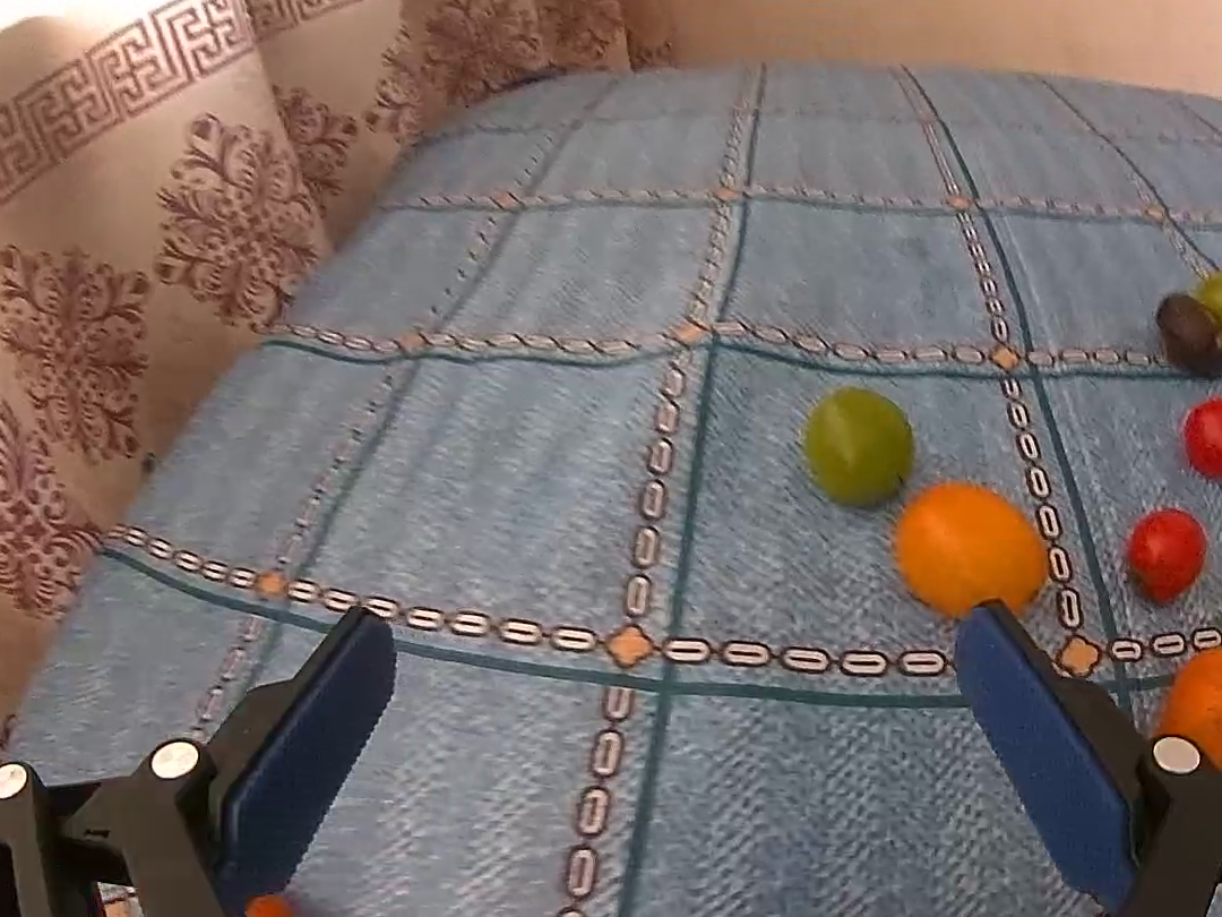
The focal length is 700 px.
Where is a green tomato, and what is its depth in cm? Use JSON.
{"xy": [860, 437], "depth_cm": 19.7}
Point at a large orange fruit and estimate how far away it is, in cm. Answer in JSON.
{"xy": [966, 550], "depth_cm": 16.4}
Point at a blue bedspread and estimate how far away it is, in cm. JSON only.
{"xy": [678, 841], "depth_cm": 14.1}
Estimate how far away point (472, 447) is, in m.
0.244
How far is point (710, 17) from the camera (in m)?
1.112
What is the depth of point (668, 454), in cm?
23.0
